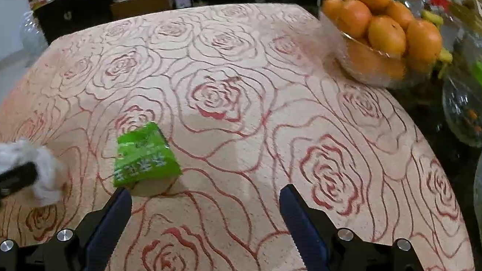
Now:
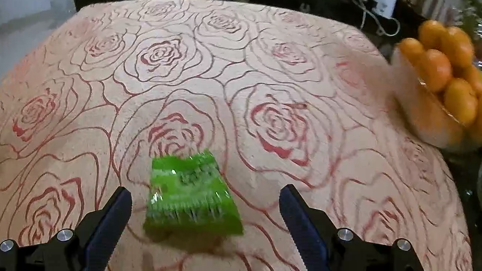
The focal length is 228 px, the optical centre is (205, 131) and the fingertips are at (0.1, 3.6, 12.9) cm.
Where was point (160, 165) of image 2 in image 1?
[122, 140]
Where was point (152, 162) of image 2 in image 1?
[117, 140]
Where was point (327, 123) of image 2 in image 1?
[259, 87]
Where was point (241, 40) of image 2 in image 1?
[186, 39]
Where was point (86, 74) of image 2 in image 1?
[64, 93]
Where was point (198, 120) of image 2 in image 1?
[150, 106]
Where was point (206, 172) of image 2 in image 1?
[151, 135]
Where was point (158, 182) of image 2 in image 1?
[121, 151]
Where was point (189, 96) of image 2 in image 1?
[143, 91]
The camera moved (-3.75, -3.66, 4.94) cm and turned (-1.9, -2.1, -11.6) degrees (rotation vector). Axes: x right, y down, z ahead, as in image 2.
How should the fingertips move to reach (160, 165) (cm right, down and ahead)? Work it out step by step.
Match in image 1: (122, 140)
Lens distortion: small
Without the rotation = (122, 140) rotated by (1.9, 2.1, 11.6) degrees = (132, 117)
Shift in y = 117 − 165 = -48 px
Pixels from centre = 117 − 131 = -14 px
Depth = (focal length × move down − pixels from centre × move ahead) ÷ shift = (228 × (-3.66) − (-14) × 4.94) ÷ (-48) = (-834.48 − (-69.16)) ÷ (-48) = -765.32 ÷ (-48) = 15.9 cm
Right of the camera ≈ -3.3 cm
Down from the camera ≈ 2.4 cm
From the fingertips = (right, down, depth) − fingertips = (-3.3, 2.4, 15.9) − (0.1, 3.6, 12.9) = (-3.4, -1.2, 3.0) cm
If I closed now, would that point be between the fingertips? no
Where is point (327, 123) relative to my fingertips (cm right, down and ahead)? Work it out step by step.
Match in image 1: (259, 87)
Lens distortion: too large to triangulate
Depth by eye ≈ 19.7 cm
Right of the camera ≈ 11.7 cm
Down from the camera ≈ -0.8 cm
From the fingertips = (right, down, depth) − fingertips = (11.7, -0.8, 19.7) − (0.1, 3.6, 12.9) = (11.6, -4.4, 6.8) cm
If I closed now, would that point be between the fingertips? no
